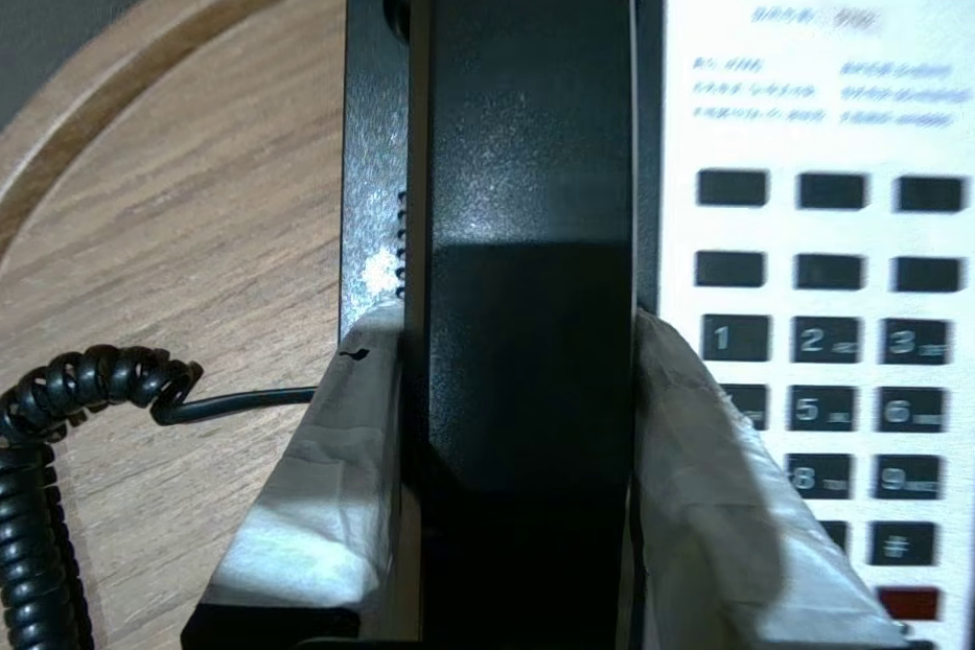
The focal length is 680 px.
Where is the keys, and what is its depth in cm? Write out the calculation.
Pixel: (822, 340)
Opposite edges: (793, 340), (859, 340)
Size in pixels = 859 - 793 = 66 px
Real size ≈ 1.5 cm
Depth = focal length * real size / size in pixels = 680 * 1.5 / 66 = 15.5 cm
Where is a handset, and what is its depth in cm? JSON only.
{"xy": [526, 162], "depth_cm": 11.9}
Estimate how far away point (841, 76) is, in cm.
14.3
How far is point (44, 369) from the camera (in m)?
0.181
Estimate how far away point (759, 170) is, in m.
0.143
